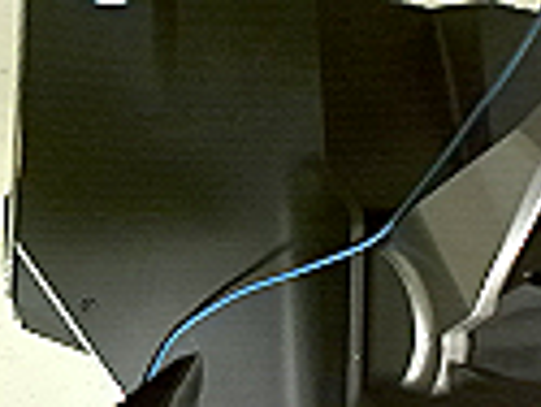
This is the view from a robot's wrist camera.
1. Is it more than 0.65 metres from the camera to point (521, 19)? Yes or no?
no
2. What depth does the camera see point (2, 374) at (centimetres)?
50.7 centimetres
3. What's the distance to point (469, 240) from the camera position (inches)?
8.5 inches
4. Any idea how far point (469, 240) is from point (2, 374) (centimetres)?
58.6 centimetres
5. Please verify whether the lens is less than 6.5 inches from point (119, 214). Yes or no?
no
